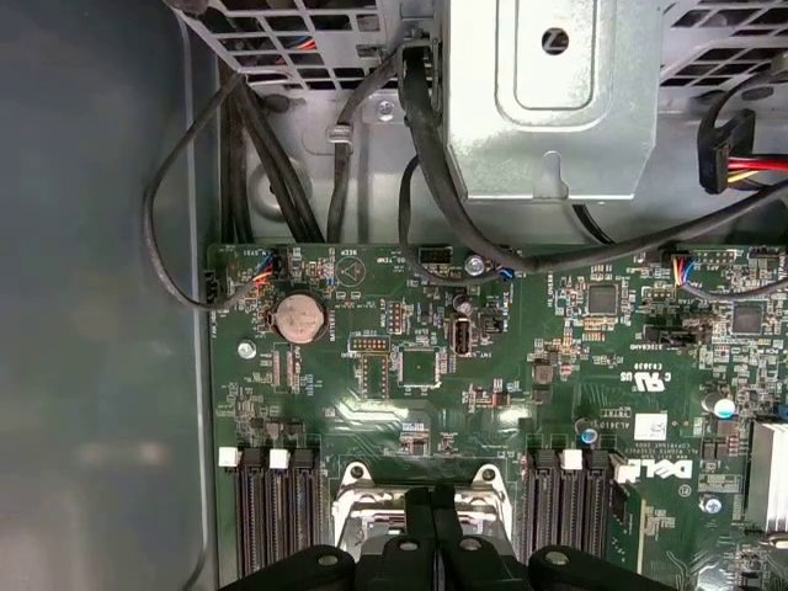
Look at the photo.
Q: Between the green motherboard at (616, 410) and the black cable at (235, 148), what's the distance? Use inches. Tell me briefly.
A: About 7.7 inches apart.
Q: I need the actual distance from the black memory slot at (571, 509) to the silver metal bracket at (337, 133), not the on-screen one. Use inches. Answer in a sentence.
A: The distance is about 7.3 inches.
